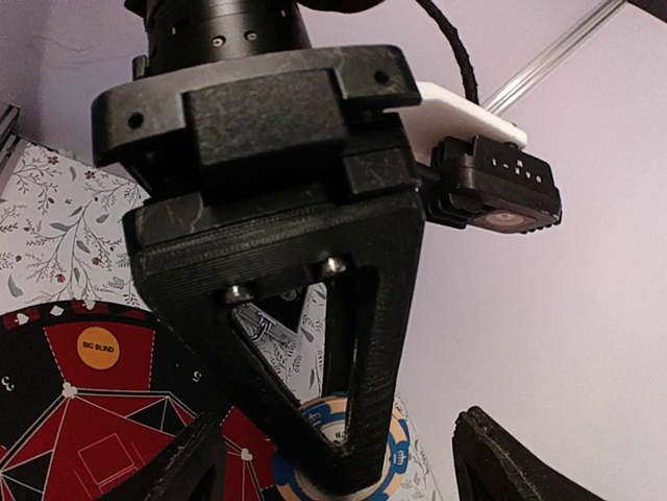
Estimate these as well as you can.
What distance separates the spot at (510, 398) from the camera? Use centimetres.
I'd say 51.5 centimetres.
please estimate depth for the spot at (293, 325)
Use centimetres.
51.9 centimetres or so.
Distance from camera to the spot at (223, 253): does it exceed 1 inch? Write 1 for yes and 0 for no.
1
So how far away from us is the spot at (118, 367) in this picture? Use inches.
It's roughly 12.3 inches from the lens.
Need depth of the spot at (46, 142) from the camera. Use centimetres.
It's roughly 42.8 centimetres from the lens.
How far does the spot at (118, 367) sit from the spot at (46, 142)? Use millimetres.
They're about 401 millimetres apart.
